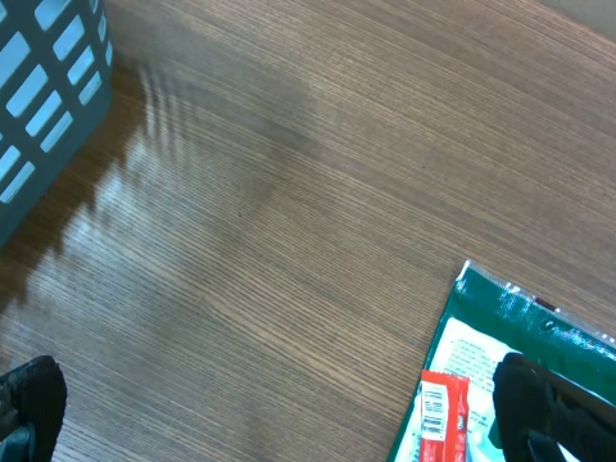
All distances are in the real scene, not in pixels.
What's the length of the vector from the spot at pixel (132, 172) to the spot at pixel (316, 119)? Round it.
14 centimetres

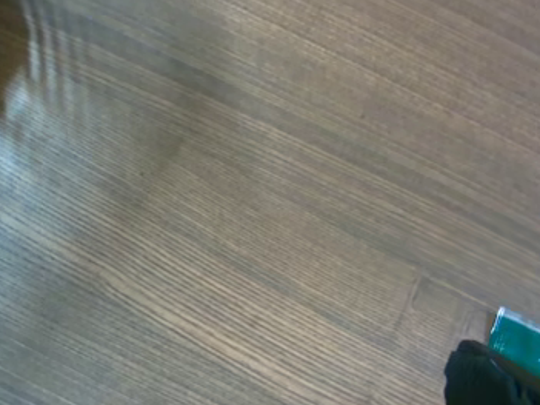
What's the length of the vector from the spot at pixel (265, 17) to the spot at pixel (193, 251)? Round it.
16 centimetres

